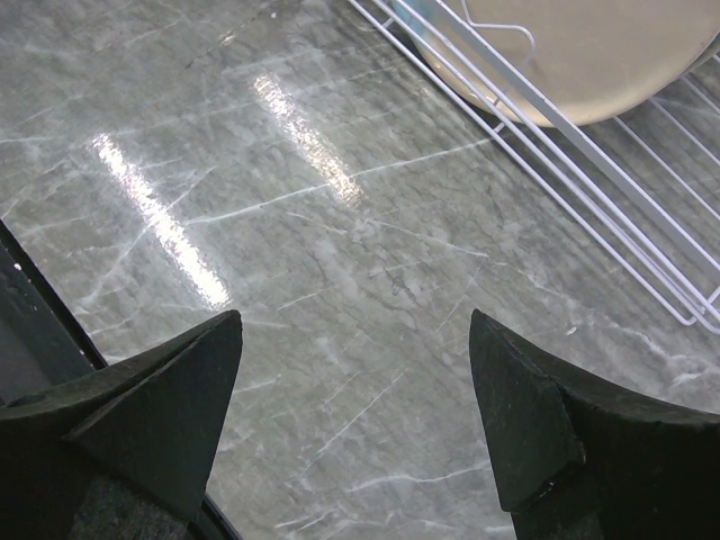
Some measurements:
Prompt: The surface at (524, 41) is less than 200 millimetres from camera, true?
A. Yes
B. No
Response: B

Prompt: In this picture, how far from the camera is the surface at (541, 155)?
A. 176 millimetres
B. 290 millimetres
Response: B

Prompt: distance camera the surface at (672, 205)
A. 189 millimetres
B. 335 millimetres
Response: B

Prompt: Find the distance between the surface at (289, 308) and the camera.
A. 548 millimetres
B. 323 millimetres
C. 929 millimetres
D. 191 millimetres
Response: B

